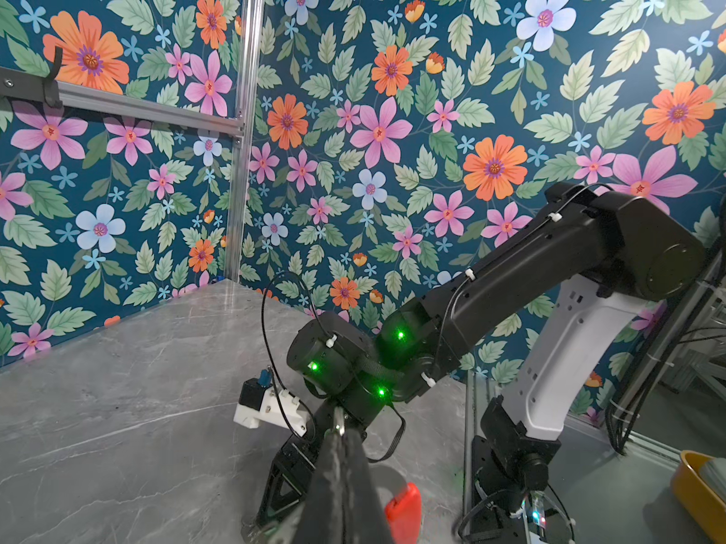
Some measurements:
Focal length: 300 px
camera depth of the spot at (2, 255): 43.0 cm
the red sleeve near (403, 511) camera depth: 6.3 cm
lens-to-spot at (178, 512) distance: 34.5 cm
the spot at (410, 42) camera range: 64.3 cm
